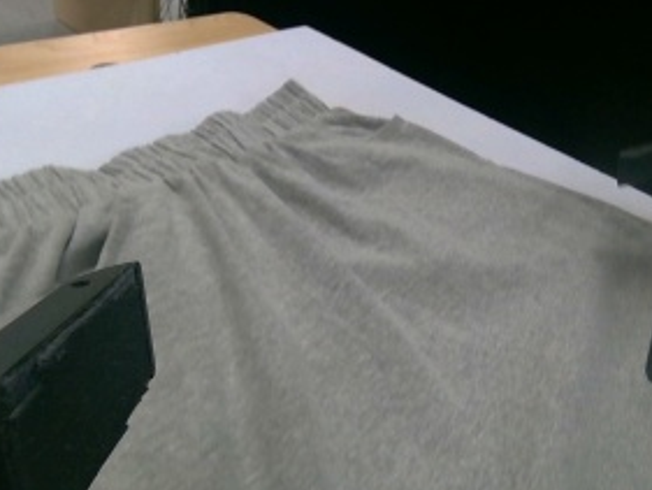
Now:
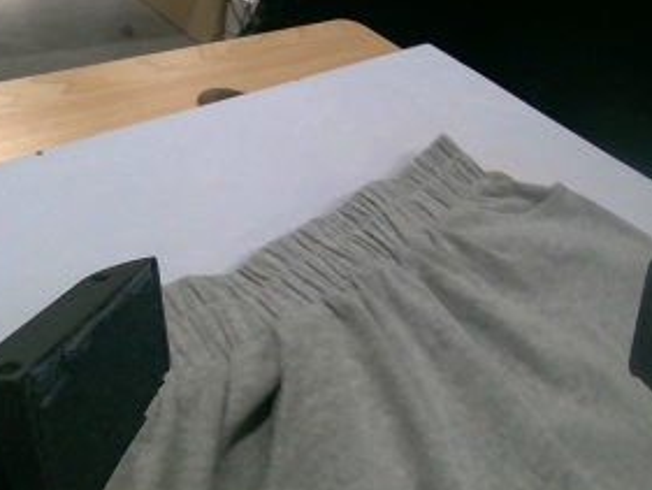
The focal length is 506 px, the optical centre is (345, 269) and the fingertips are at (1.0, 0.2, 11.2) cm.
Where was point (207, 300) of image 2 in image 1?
[66, 180]
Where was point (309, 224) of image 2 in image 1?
[164, 138]
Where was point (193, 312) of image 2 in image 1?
[53, 185]
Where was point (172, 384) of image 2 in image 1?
[27, 224]
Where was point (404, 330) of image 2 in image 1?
[233, 201]
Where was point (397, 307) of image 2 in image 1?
[227, 186]
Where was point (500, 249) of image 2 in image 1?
[328, 155]
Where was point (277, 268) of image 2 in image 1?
[130, 164]
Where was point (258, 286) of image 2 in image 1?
[113, 176]
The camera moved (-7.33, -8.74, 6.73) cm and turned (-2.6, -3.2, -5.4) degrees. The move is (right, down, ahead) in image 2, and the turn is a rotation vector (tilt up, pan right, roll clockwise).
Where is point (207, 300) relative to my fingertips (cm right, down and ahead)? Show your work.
In image 1: (66, 180)
Lens distortion: small
Without the rotation = (66, 180) rotated by (2.6, 3.2, 5.4) degrees = (110, 135)
Parallax in y = 135 - 300 = -165 px
Pixels from centre = 135 - 269 = -134 px
Depth = (focal length · move down - pixels from centre · move ahead) / parallax = (506 · (-8.74) - (-134) · 6.73) / (-165) = (-4422.44 - (-901.82)) / (-165) = -3520.62 / (-165) = 21.3 cm
Right of the camera = (x - centre x) · depth / focal length = (207 - 345) · 21.3 / 506 = -5.8 cm
Down from the camera = (y - centre y) · depth / focal length = (300 - 269) · 21.3 / 506 = 1.3 cm
Offset = (right, down, depth) - fingertips = (-5.8, 1.3, 21.3) - (1.0, 0.2, 11.2) = (-6.8, 1.1, 10.1) cm
Is that point where the fingertips would close? no
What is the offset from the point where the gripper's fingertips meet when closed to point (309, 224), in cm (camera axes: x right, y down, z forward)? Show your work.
In image 1: (164, 138)
Lens distortion: small
Without the rotation = (164, 138) rotated by (2.6, 3.2, 5.4) degrees = (207, 101)
Parallax in y = 101 - 224 = -123 px
Pixels from centre = 101 - 269 = -168 px
Depth = (focal length · move down - pixels from centre · move ahead) / parallax = (506 · (-8.74) - (-168) · 6.73) / (-123) = (-4422.44 - (-1130.64)) / (-123) = -3291.8 / (-123) = 26.8 cm
Right of the camera = (x - centre x) · depth / focal length = (309 - 345) · 26.8 / 506 = -1.9 cm
Down from the camera = (y - centre y) · depth / focal length = (224 - 269) · 26.8 / 506 = -2.4 cm
Offset = (right, down, depth) - fingertips = (-1.9, -2.4, 26.8) - (1.0, 0.2, 11.2) = (-2.9, -2.6, 15.6) cm
Is that point where the fingertips would close? no
